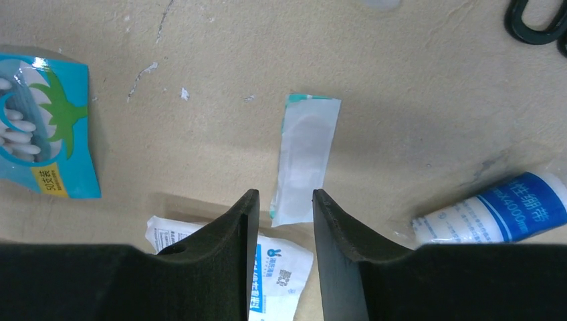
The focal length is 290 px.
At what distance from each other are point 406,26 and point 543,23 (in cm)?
6.7

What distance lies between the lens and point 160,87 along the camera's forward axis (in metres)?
0.162

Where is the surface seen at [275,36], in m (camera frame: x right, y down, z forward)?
(-0.007, -0.066, 0.148)

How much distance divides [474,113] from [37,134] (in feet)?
0.811

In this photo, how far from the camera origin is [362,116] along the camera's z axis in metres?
0.167

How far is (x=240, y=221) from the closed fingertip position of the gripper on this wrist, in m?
0.053

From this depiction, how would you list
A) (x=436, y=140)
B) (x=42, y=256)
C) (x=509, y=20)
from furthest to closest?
(x=436, y=140)
(x=509, y=20)
(x=42, y=256)

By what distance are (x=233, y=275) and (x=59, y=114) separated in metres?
0.151

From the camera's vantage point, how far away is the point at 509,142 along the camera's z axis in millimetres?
172

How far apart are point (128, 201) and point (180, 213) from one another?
0.036 metres

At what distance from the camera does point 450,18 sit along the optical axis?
14.2cm

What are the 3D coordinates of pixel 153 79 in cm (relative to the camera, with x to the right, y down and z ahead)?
(-7.5, -4.7, 16.0)

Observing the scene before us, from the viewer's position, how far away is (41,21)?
0.147 m

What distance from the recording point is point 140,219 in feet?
0.680

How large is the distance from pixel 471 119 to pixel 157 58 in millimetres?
178

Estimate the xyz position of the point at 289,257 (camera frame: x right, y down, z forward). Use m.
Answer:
(0.000, 0.062, 0.195)

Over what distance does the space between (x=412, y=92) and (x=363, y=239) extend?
10.9 centimetres

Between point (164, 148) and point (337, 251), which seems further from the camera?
point (164, 148)

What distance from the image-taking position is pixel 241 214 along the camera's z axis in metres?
0.106

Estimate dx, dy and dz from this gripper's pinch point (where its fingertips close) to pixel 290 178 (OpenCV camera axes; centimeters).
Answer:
(0.3, -0.6, 3.8)

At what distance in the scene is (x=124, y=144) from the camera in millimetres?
179

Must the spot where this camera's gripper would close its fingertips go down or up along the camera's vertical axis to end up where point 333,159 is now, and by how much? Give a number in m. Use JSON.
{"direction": "up", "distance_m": 0.019}

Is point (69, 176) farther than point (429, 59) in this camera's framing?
Yes

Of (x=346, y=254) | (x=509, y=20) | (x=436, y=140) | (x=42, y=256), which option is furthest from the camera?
(x=436, y=140)

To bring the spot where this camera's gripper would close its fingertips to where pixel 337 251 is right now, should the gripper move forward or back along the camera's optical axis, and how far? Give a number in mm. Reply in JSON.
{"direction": "back", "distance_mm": 76}

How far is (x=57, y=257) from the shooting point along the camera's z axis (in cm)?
3.4

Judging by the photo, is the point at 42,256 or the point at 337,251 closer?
the point at 42,256
